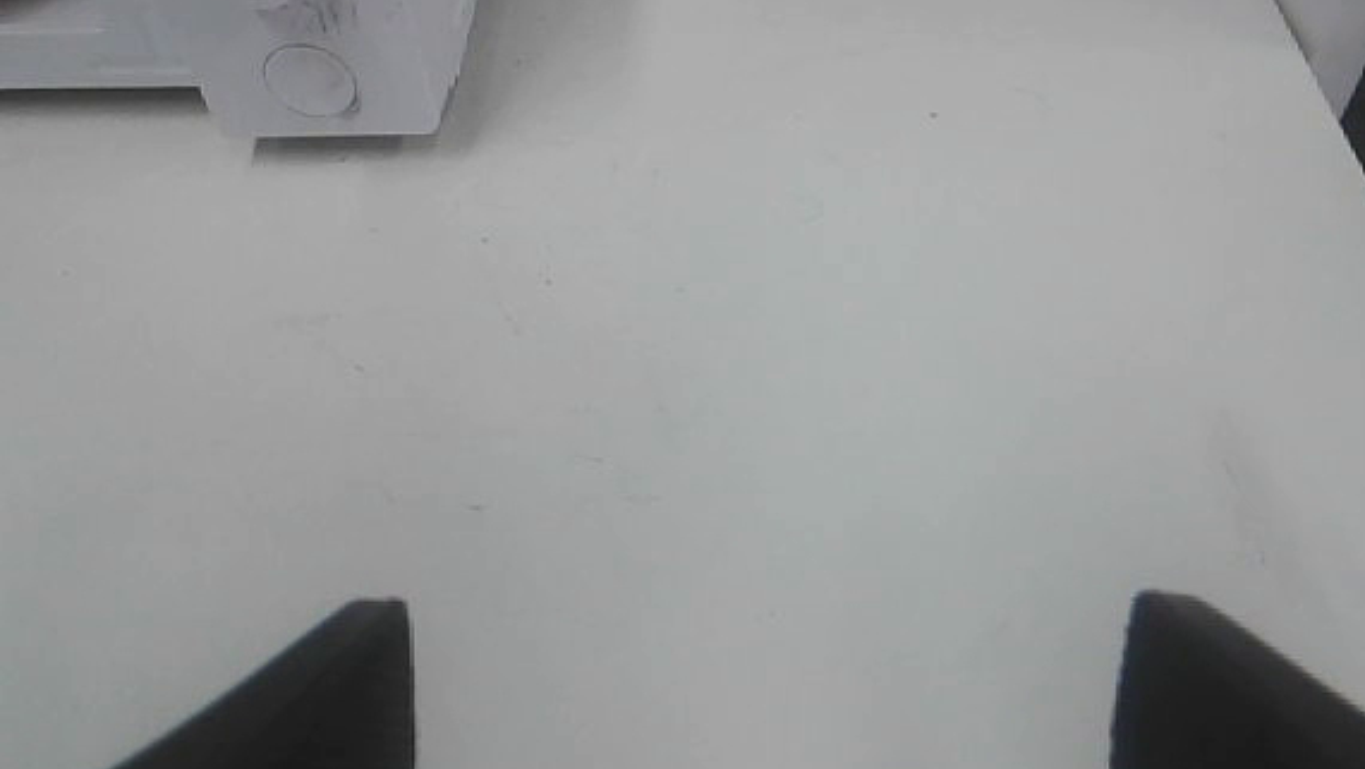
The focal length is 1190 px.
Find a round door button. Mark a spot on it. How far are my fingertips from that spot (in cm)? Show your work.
Where the fingertips would meet: pixel (767, 683), depth ~ 12.0 cm
Round door button: pixel (312, 80), depth ~ 49.3 cm
Forward = object depth - fingertip depth = 49.3 - 12.0 = 37.3 cm
Right of the fingertips ~ -18.5 cm
Down from the fingertips ~ -15.0 cm
Distance = sqrt(forward**2 + right**2 + down**2) = sqrt(37.3**2 + (-18.5)**2 + (-15.0)**2) = 44.3 cm
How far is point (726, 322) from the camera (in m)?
0.472
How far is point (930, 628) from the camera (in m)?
0.387
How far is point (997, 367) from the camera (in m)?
0.458
